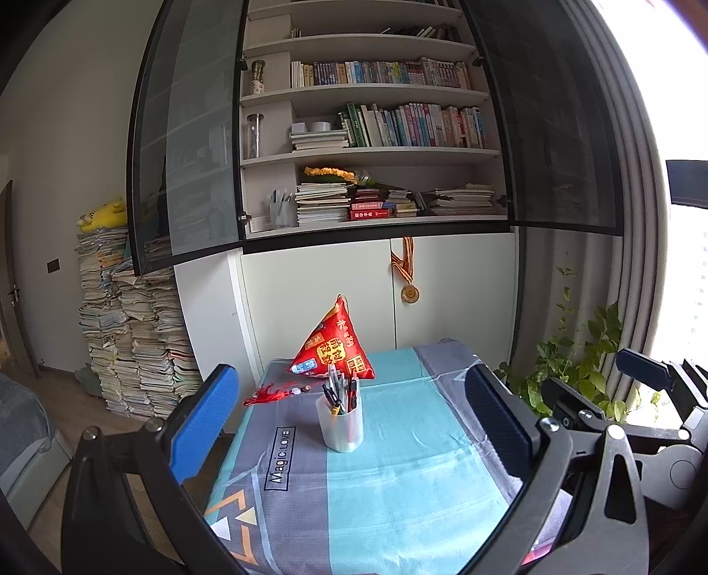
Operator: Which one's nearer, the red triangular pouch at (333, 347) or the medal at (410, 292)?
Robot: the red triangular pouch
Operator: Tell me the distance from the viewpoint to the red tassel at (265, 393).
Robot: 0.587m
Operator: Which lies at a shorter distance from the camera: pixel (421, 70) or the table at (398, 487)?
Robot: the table at (398, 487)
